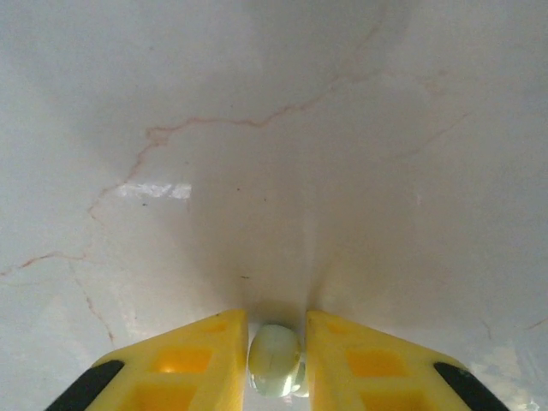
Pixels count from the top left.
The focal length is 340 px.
The range from the camera to pixel column 45, row 164 is 0.07 metres.
The camera sees the table located at column 257, row 128 at a depth of 0.06 metres.
Comparing pixel column 509, row 104 with the mint earbud located at column 274, row 360, the object at greater depth is the mint earbud located at column 274, row 360.
The range from the camera to pixel column 258, row 363 is 0.09 metres.
Measured from the camera, pixel column 389, row 352 is 0.07 metres away.
The z-distance from the camera to pixel column 64, row 155 is 0.07 metres.
